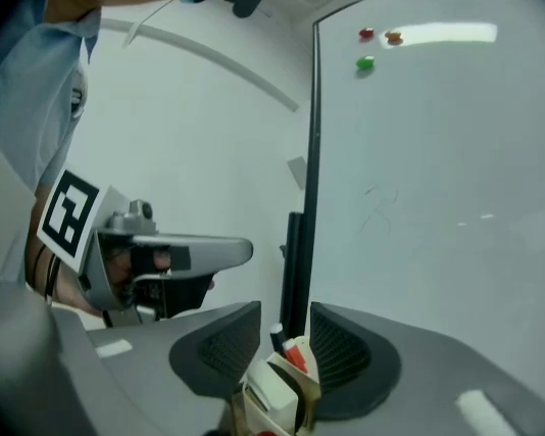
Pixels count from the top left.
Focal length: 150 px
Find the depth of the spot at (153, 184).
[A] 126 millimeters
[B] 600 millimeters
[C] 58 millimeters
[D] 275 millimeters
B
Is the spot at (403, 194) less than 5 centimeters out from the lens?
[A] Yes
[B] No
B
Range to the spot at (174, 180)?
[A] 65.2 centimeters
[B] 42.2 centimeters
A
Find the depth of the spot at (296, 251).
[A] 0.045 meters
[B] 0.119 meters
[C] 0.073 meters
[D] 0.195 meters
D
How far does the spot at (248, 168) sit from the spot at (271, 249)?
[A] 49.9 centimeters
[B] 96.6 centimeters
A
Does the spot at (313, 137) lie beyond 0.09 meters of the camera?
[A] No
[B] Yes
B
